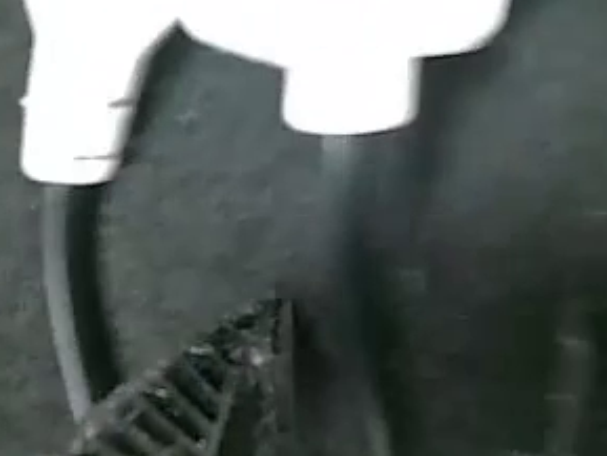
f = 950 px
Q: Could you estimate how far point (406, 15) is from the camera?
A: 0.09 metres
Q: From this vantage point, how far off is point (124, 150)?
A: 0.11 metres
Q: Is the separation between point (261, 309) and the camera under 0.2 metres?
A: yes
Q: depth from camera for point (271, 164)
A: 0.11 metres
